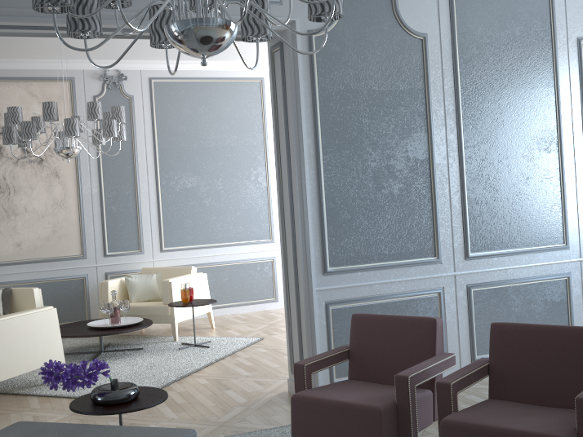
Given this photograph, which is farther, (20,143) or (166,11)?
(20,143)

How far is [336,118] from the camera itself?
4310mm

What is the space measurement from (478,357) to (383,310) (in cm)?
77

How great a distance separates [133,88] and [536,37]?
4.16 m

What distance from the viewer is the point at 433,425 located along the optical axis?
3.72 meters

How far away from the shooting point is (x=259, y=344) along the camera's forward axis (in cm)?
611

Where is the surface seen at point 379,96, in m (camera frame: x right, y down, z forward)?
(0.53, -0.74, 4.43)

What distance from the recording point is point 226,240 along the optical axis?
25.8ft

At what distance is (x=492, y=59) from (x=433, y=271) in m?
1.45

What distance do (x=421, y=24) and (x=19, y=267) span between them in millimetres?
4594

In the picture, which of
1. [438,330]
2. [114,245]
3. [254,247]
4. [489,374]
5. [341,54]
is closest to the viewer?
[489,374]

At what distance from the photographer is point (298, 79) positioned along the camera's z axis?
13.8 feet

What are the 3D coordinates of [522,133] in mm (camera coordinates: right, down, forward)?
(1530, -565, 4854)

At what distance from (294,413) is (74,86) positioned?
16.9ft

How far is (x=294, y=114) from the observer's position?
4.22m

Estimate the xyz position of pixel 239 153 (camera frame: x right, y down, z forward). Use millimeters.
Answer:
(-570, -712, 7921)

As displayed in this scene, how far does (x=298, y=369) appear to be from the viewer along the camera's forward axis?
322 cm

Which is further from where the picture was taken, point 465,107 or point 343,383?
point 465,107

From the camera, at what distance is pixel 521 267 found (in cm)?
484

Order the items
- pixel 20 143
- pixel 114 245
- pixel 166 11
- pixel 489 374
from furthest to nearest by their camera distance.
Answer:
pixel 114 245
pixel 20 143
pixel 489 374
pixel 166 11

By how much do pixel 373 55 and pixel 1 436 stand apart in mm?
2964

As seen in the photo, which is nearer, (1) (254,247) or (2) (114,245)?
(2) (114,245)

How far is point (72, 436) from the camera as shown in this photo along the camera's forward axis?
2668 mm
